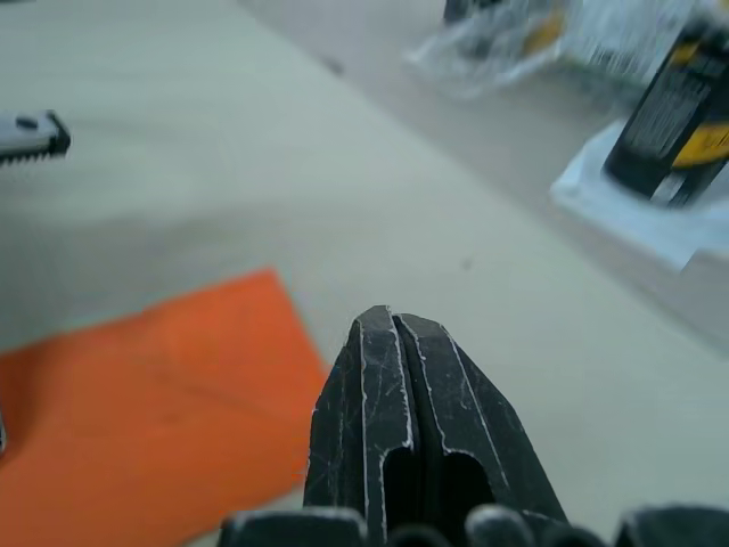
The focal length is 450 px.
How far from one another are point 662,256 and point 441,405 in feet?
0.542

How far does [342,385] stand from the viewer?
0.226 ft

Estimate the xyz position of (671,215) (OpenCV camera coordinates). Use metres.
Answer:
(0.144, -0.026, 0.207)

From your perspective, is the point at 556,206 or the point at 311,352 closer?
the point at 311,352

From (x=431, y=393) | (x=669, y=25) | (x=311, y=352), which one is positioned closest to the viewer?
(x=431, y=393)

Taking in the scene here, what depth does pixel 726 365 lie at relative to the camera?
0.142m

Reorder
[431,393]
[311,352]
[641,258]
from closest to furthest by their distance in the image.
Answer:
[431,393] < [311,352] < [641,258]

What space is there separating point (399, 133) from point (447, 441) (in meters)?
0.190

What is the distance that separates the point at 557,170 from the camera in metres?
0.224

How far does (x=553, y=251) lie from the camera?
174mm

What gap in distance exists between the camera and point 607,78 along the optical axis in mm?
295

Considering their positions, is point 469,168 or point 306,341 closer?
point 306,341

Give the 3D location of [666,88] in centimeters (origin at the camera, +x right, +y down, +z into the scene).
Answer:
(13.1, -7.9, 19.1)

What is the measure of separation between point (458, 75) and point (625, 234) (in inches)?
6.02

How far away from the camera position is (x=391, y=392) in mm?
65

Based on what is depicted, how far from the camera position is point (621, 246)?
0.183 m

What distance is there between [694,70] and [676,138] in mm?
28

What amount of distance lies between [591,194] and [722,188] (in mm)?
88

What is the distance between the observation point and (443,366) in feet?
0.232

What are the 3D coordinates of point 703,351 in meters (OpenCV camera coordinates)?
(0.112, 0.027, 0.145)

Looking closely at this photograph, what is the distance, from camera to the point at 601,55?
0.941 ft

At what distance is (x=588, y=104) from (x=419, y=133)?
148mm
